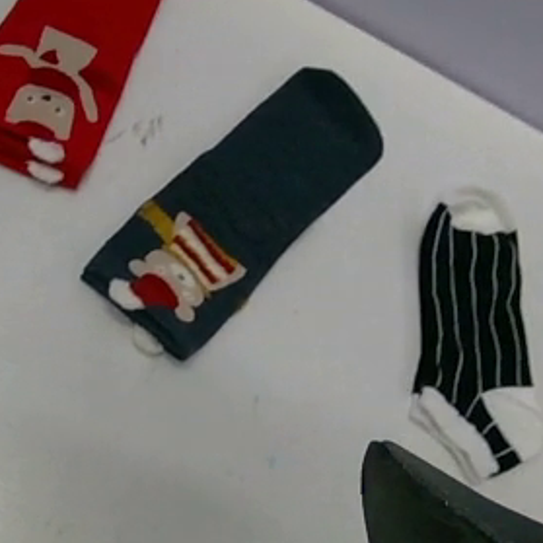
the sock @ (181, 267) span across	77mm.
